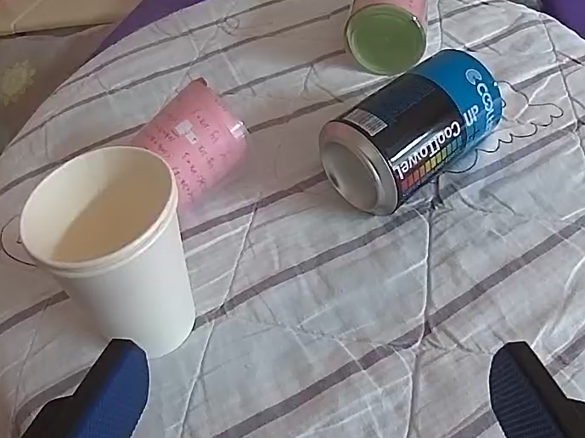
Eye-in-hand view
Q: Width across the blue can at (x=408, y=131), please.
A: To grasp the blue can at (x=408, y=131), the gripper must open about 5.8 cm.
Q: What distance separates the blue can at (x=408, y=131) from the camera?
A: The blue can at (x=408, y=131) appears at a camera distance of 28.0 cm.
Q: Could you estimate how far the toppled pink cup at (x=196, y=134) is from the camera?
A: The toppled pink cup at (x=196, y=134) sits 29.1 cm from the camera.
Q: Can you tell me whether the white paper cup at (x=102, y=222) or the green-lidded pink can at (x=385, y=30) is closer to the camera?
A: In this photo, of the white paper cup at (x=102, y=222) and the green-lidded pink can at (x=385, y=30), the one closer to the camera is the white paper cup.
